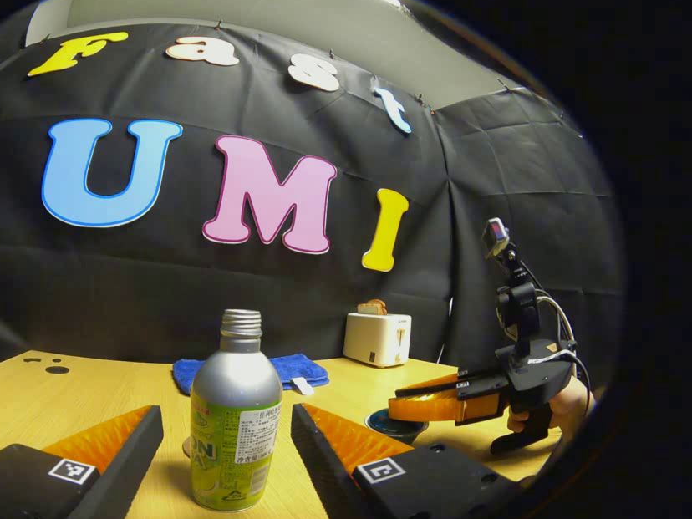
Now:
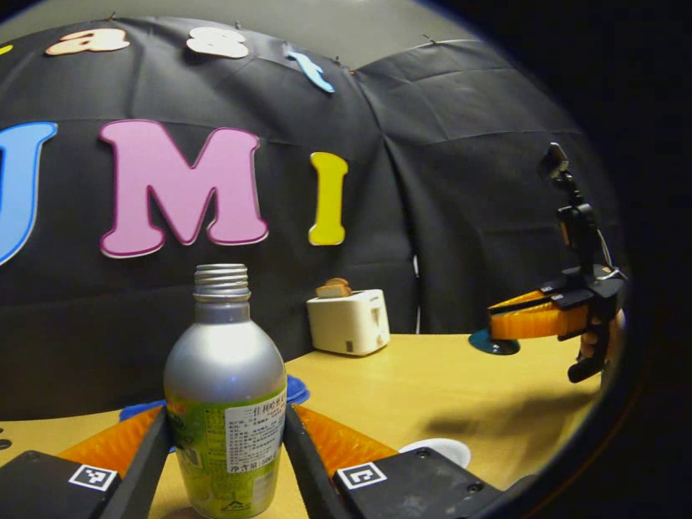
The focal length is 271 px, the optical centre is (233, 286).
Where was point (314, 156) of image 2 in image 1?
[381, 192]
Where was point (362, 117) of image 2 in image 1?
[432, 159]
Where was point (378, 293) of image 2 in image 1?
[407, 318]
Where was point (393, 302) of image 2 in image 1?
[420, 331]
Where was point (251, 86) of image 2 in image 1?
[337, 120]
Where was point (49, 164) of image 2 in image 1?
[172, 157]
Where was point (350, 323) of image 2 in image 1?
[378, 337]
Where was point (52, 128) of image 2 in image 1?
[178, 129]
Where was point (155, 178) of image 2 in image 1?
[251, 187]
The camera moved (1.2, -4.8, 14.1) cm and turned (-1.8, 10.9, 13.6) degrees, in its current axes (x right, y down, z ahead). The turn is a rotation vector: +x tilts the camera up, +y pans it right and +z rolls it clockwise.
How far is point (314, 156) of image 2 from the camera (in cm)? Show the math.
In image 1: (381, 192)
Lens distortion: too large to triangulate
Depth by eye: about 70.1 cm
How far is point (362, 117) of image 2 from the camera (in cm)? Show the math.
In image 1: (432, 159)
Lens distortion: too large to triangulate
Depth by eye: about 86.3 cm
